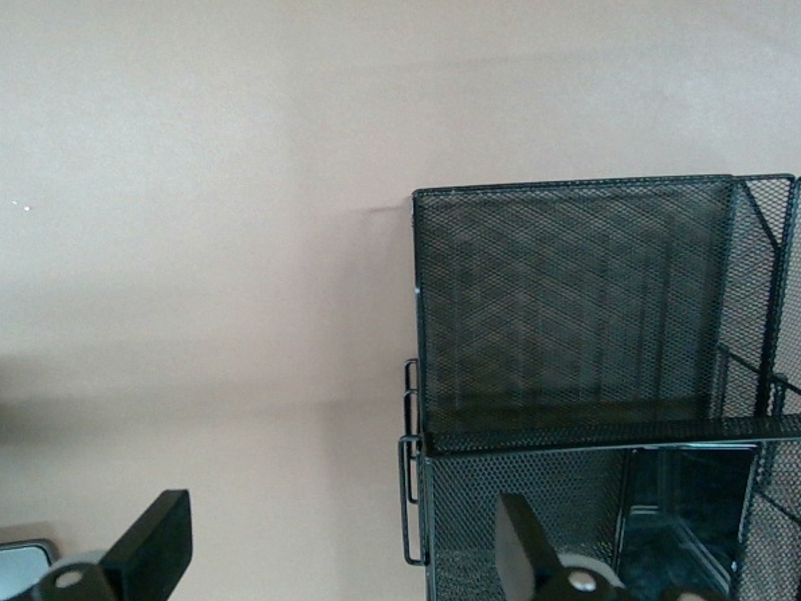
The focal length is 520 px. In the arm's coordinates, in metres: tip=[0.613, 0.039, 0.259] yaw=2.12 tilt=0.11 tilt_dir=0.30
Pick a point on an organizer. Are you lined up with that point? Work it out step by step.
Organizer: pixel (611, 369)
Spot straight below the gripper: (374, 320)
Error right in the image ≈ 0.193 m
Error up in the image ≈ -0.043 m
Image right, in the arm's axes = (cos(yaw), sin(yaw)) = (cos(2.12), sin(2.12)) = (-0.522, 0.853)
Image up, in the arm's axes = (-sin(yaw), cos(yaw)) = (-0.853, -0.522)
Move = error right × image right + error up × image up = 0.193 × (-0.522, 0.853) + (-0.043) × (-0.853, -0.522) = (-0.064, 0.187) m
Goal = tip + move = (0.613, 0.039) + (-0.064, 0.187) = (0.549, 0.226) m
Distance to move = √((-0.064)² + 0.187²) = 0.198 m
Lined up (within 0.02 m)? 0.198 ≥ 0.02, so no
